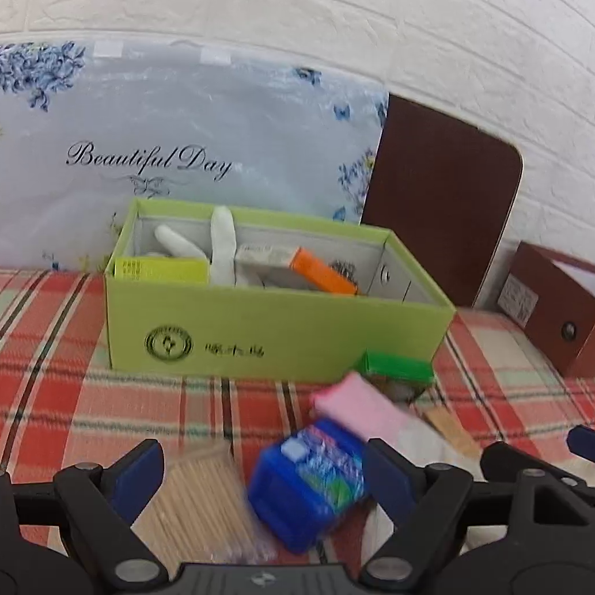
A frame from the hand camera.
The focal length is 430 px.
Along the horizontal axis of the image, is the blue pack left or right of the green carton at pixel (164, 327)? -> right
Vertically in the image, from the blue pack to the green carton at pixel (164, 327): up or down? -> up
